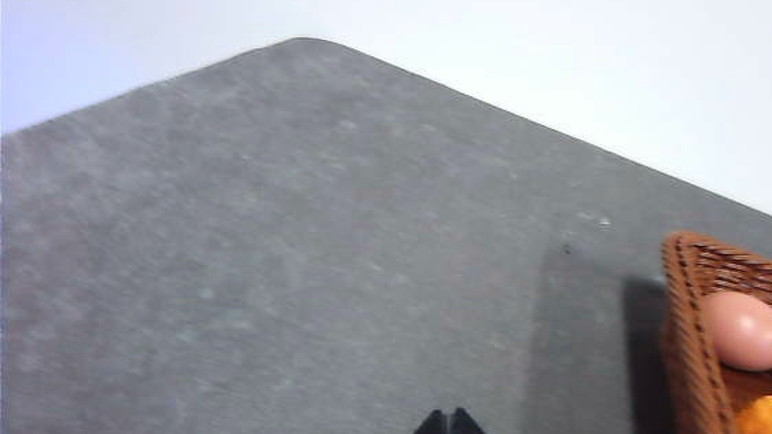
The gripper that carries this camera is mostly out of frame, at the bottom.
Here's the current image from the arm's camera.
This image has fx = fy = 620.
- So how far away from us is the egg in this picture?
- 14.5 inches
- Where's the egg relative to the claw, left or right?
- Right
